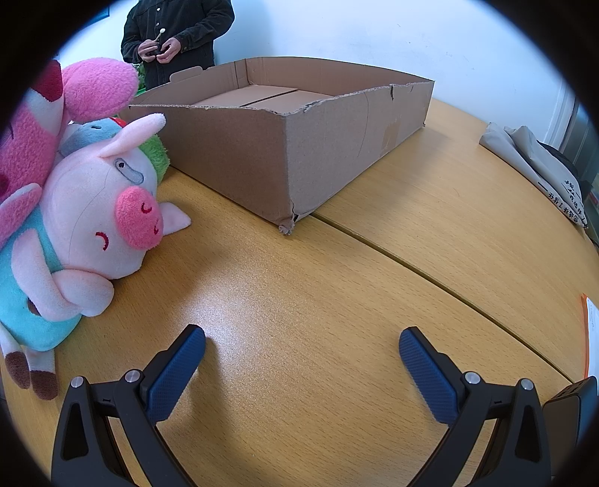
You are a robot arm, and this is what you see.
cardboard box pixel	(300, 150)
